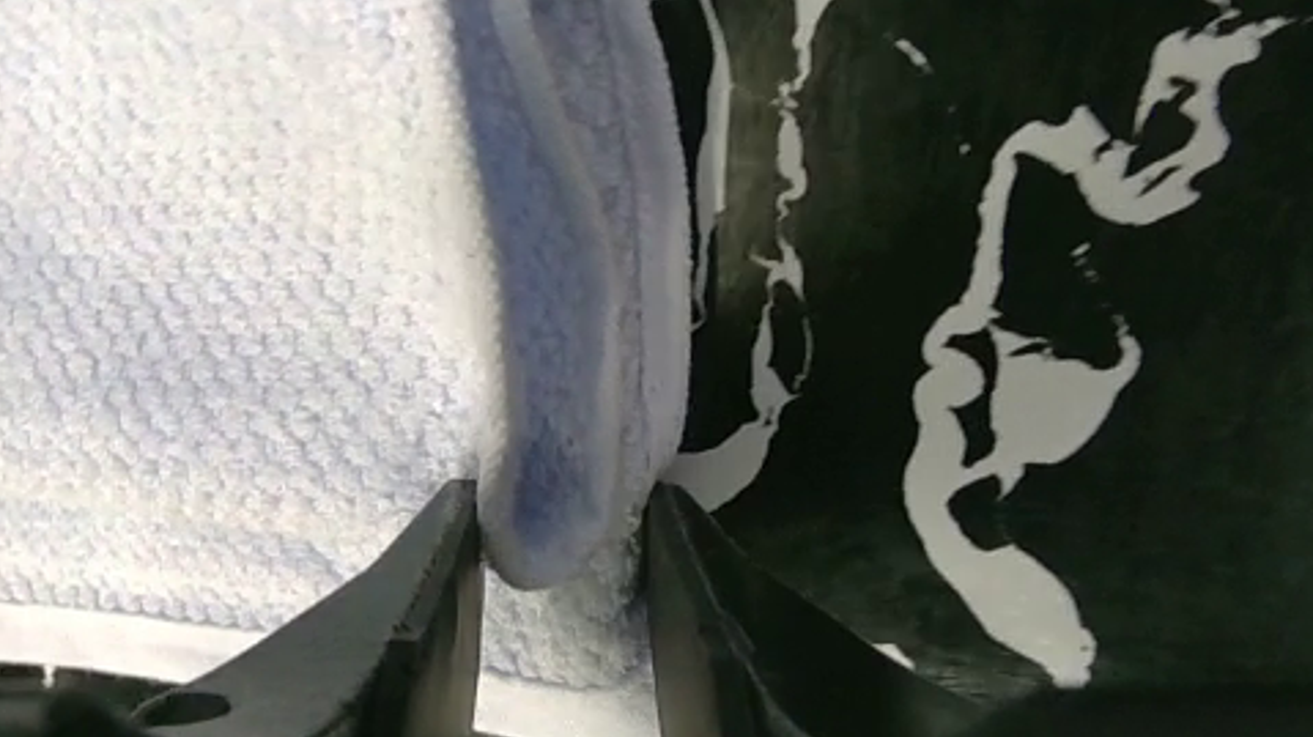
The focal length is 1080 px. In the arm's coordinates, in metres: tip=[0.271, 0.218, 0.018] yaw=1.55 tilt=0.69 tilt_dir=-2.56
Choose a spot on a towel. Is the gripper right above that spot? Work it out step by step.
Towel: at (185, 152)
Spot straight below the gripper: (563, 510)
Error right in the picture ≈ -0.048 m
Error up in the picture ≈ 0.049 m
Picture right, in the arm's axes = (cos(yaw), sin(yaw)) = (cos(1.55), sin(1.55)) = (0.021, 1.000)
Picture up, in the arm's axes = (-sin(yaw), cos(yaw)) = (-1.000, 0.021)
Move = error right × picture right + error up × picture up = -0.048 × (0.021, 1.000) + 0.049 × (-1.000, 0.021) = (-0.050, -0.047) m
Goal = tip + move = (0.271, 0.218) + (-0.050, -0.047) = (0.221, 0.171) m
Distance to move = √((-0.050)² + (-0.047)²) = 0.069 m
Lined up (within 0.02 m)? 0.069 ≥ 0.02, so no
